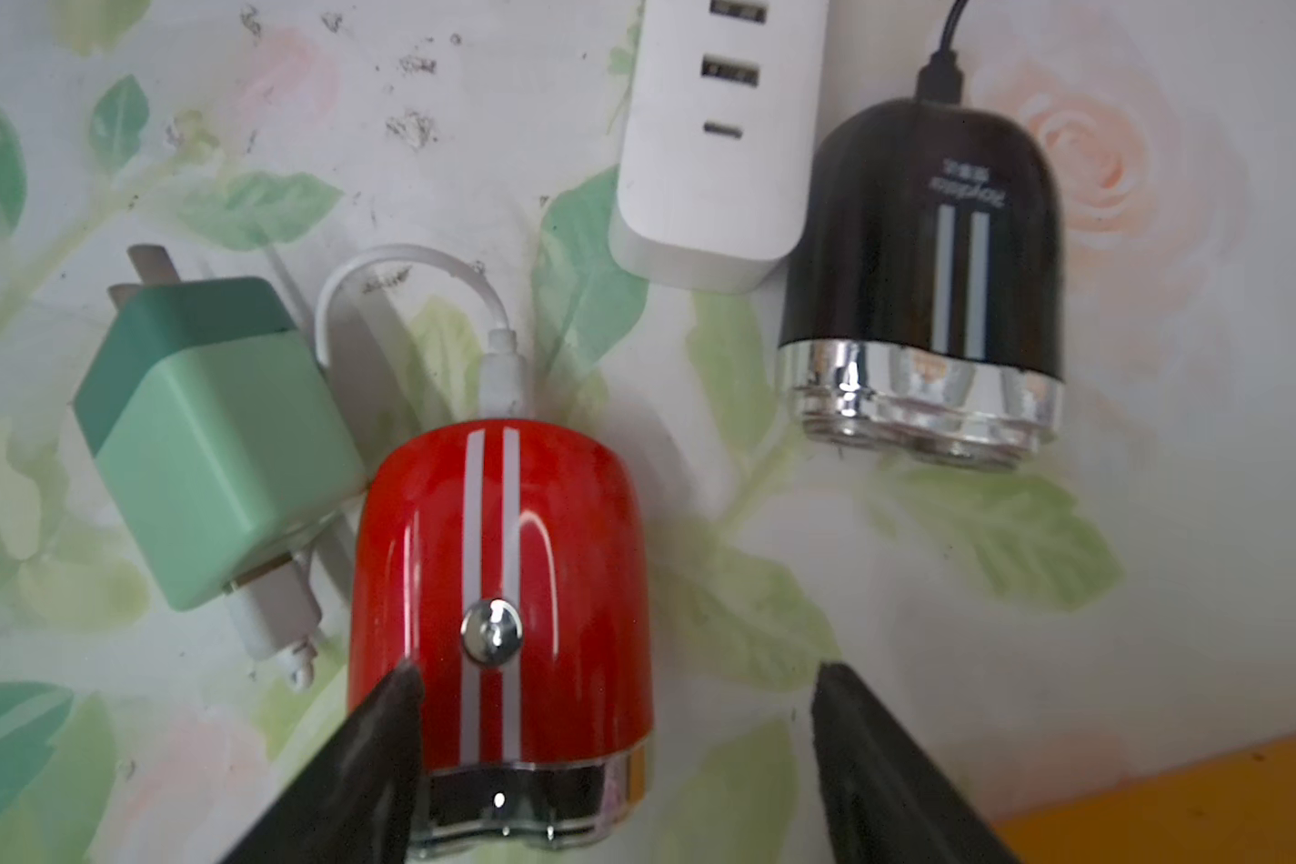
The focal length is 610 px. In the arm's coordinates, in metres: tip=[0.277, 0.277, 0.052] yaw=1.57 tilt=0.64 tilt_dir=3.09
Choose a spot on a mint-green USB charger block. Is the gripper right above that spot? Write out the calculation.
Mint-green USB charger block: pixel (205, 411)
Where the gripper would land: (620, 682)
Offset right in the picture ≈ -0.071 m
Offset up in the picture ≈ 0.041 m
Picture right, in the arm's axes = (cos(yaw), sin(yaw)) = (cos(1.57), sin(1.57)) = (0.001, 1.000)
Picture up, in the arm's axes = (-sin(yaw), cos(yaw)) = (-1.000, 0.001)
Move = offset right × picture right + offset up × picture up = -0.071 × (0.001, 1.000) + 0.041 × (-1.000, 0.001) = (-0.041, -0.071) m
New position = tip + move = (0.277, 0.277) + (-0.041, -0.071) = (0.236, 0.206) m
Distance to move = √((-0.041)² + (-0.071)²) = 0.082 m
Lined up (within 0.02 m)? 0.082 ≥ 0.02, so no
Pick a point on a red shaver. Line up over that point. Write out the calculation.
Red shaver: pixel (497, 547)
Where the gripper would land: (620, 682)
Offset right in the picture ≈ -0.021 m
Offset up in the picture ≈ 0.020 m
Picture right, in the arm's axes = (cos(yaw), sin(yaw)) = (cos(1.57), sin(1.57)) = (0.001, 1.000)
Picture up, in the arm's axes = (-sin(yaw), cos(yaw)) = (-1.000, 0.001)
Move = offset right × picture right + offset up × picture up = -0.021 × (0.001, 1.000) + 0.020 × (-1.000, 0.001) = (-0.020, -0.021) m
New position = tip + move = (0.277, 0.277) + (-0.020, -0.021) = (0.257, 0.256) m
Distance to move = √((-0.020)² + (-0.021)²) = 0.029 m
Lined up before the move (within 0.02 m)? 0.029 ≥ 0.02, so no
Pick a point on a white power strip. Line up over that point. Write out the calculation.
White power strip: pixel (728, 70)
Where the gripper would land: (620, 682)
Offset right in the picture ≈ 0.023 m
Offset up in the picture ≈ 0.112 m
Picture right, in the arm's axes = (cos(yaw), sin(yaw)) = (cos(1.57), sin(1.57)) = (0.001, 1.000)
Picture up, in the arm's axes = (-sin(yaw), cos(yaw)) = (-1.000, 0.001)
Move = offset right × picture right + offset up × picture up = 0.023 × (0.001, 1.000) + 0.112 × (-1.000, 0.001) = (-0.112, 0.023) m
New position = tip + move = (0.277, 0.277) + (-0.112, 0.023) = (0.165, 0.300) m
Distance to move = √((-0.112)² + 0.023²) = 0.114 m
Lined up before the move (within 0.02 m)? 0.114 ≥ 0.02, so no
